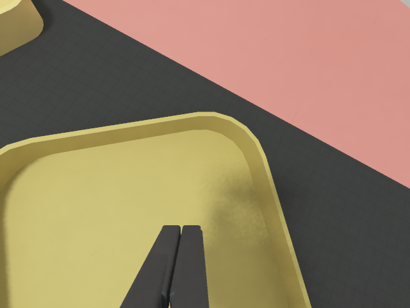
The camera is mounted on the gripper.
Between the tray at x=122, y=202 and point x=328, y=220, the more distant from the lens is point x=328, y=220.
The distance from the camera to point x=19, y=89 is 22.3cm.
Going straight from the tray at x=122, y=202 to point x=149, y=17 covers 20.7cm.
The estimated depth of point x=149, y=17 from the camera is 26.8cm.
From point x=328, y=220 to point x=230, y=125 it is 14.4cm.
